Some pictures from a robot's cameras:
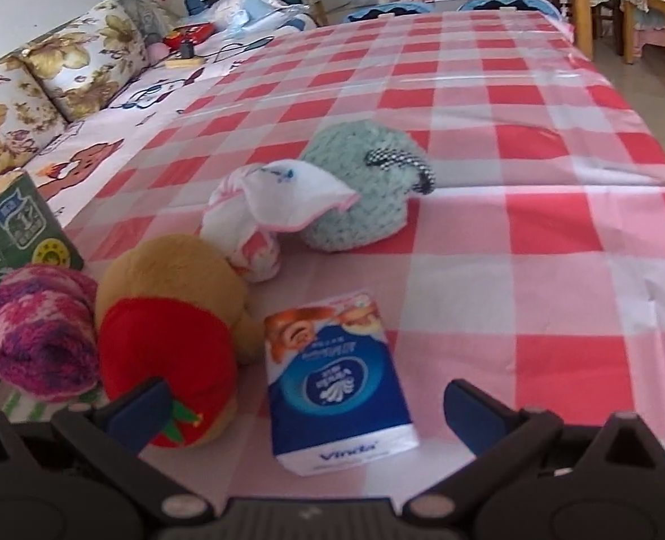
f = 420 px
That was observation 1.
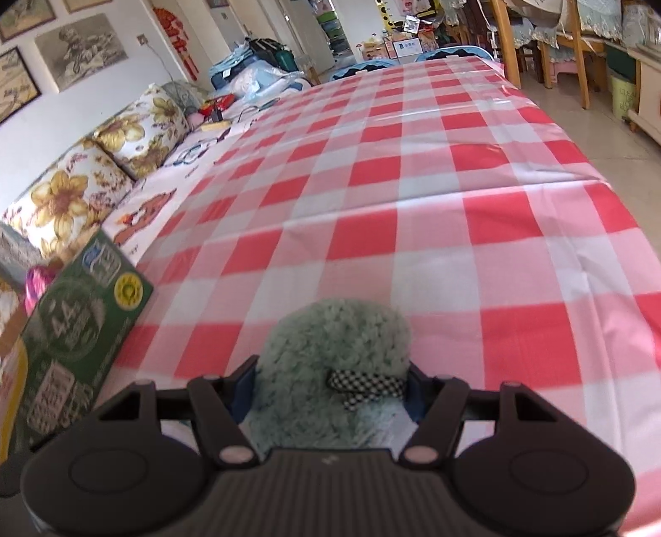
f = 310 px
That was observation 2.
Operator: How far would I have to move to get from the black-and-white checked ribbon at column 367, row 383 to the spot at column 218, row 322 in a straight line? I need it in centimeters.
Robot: about 16.4 centimeters
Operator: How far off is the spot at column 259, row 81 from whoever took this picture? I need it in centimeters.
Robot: about 146.0 centimeters
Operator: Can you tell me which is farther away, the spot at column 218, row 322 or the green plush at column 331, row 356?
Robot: the spot at column 218, row 322
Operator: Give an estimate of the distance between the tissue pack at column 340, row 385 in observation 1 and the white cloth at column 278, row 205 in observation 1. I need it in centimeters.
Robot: about 9.5 centimeters
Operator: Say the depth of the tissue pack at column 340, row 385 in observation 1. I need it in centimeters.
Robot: about 14.7 centimeters
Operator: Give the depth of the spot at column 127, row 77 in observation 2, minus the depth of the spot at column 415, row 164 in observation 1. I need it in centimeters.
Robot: 104.8 centimeters
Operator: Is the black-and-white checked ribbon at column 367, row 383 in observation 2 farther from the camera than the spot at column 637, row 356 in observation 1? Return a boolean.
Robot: false
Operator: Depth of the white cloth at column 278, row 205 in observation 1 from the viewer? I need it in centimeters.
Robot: about 20.2 centimeters
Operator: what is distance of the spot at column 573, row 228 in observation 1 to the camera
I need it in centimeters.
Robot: about 20.7 centimeters
